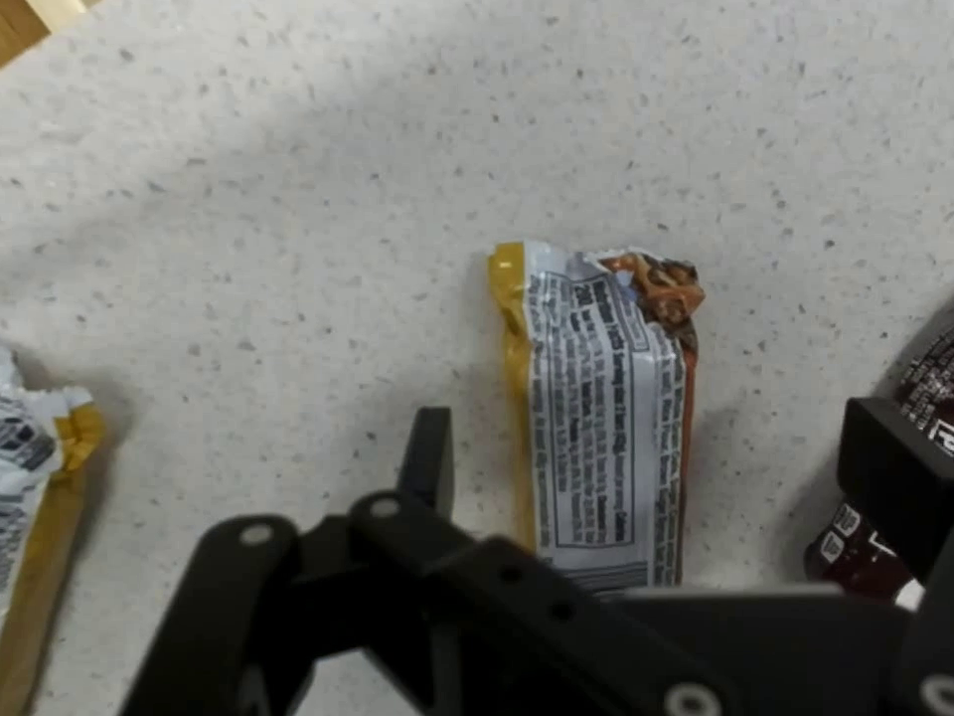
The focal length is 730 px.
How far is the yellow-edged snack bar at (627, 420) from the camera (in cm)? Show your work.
True size ~ 4.2 cm
Endpoints: (514, 412), (691, 426)
Size in the image = sqrt((691 - 514)**2 + (426 - 412)**2) = 178 px
Distance from the camera = focal length * true size / size in the image = 730 * 4.2 / 178 = 17.2 cm
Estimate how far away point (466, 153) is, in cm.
16.3
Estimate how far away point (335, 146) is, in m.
0.16
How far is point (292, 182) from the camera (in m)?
0.16
